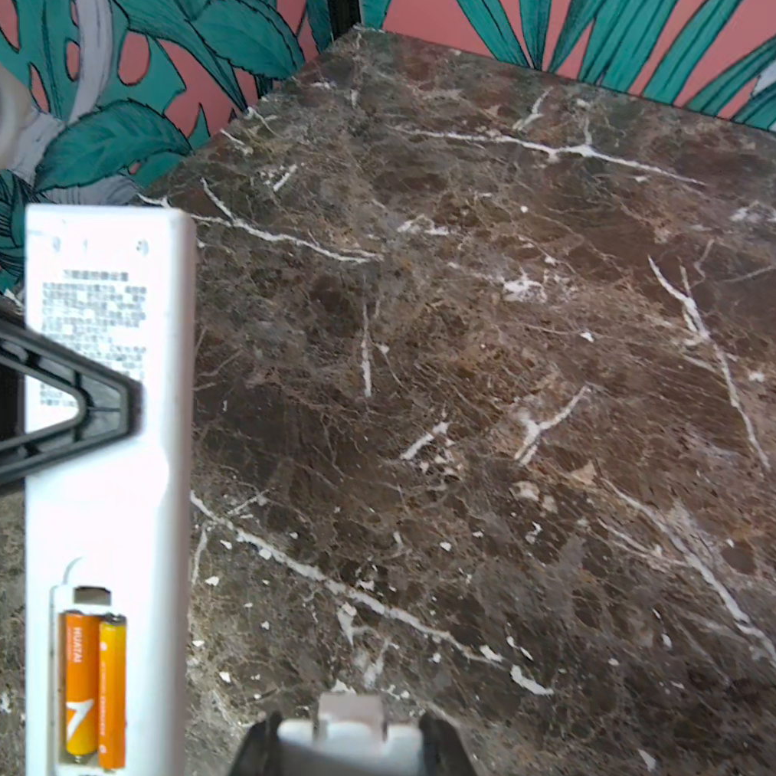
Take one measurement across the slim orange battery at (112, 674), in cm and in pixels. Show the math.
Physical span ≈ 4.4 cm
Endpoints: (112, 616), (112, 770)
Span in the image = 770 - 616 = 154 px
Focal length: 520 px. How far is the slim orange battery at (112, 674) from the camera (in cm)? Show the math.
Distance from the camera = focal length * physical span / span in the image = 520 * 4.4 / 154 = 14.9 cm
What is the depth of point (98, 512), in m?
0.156
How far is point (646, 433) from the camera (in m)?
0.319
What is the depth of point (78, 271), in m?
0.152
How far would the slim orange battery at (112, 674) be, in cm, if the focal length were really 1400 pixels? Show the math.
Distance from the camera = focal length * physical span / span in the image = 1400 * 4.4 / 154 = 40.0 cm
